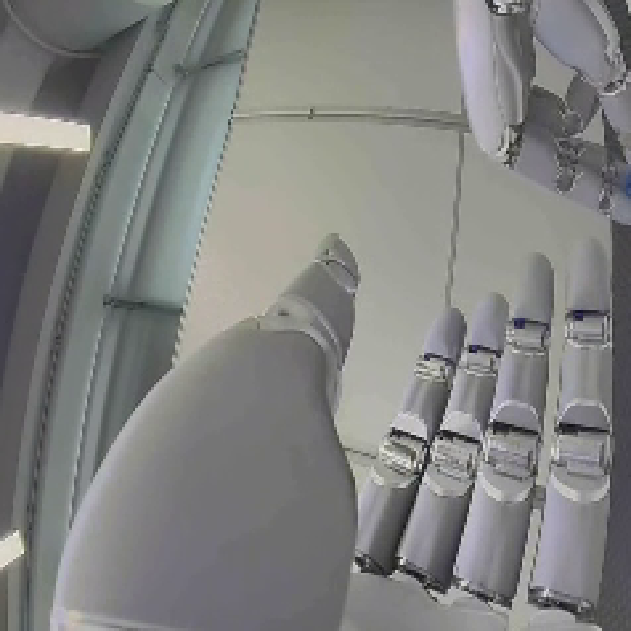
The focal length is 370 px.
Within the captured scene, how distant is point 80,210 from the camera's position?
64.61 inches

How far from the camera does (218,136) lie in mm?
1689

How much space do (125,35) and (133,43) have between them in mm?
143

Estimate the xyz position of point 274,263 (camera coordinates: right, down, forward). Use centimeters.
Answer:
(-13.7, -13.8, 118.8)

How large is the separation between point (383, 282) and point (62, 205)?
168.4 centimetres

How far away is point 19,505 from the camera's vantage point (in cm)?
139.3

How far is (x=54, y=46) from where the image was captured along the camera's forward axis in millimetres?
1735

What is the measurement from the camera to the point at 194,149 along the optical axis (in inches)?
70.53

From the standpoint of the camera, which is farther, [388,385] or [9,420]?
[9,420]

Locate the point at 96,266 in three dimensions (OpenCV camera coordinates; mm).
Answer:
(-1186, -237, 1760)

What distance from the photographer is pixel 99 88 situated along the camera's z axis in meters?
1.771

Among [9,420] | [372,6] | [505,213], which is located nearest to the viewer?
[505,213]

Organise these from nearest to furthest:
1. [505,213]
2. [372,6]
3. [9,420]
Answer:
[505,213]
[372,6]
[9,420]

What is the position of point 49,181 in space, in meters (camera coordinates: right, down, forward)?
(-1.565, -0.673, 1.769)

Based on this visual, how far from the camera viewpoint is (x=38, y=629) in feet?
4.572

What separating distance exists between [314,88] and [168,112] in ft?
3.879

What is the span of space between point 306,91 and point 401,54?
358 mm

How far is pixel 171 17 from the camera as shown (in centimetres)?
191.2

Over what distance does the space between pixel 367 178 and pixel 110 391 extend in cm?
164.5

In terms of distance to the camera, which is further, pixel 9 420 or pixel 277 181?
pixel 9 420

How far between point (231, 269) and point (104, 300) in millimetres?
1055

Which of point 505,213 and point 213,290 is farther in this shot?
point 213,290

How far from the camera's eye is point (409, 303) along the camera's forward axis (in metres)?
1.011
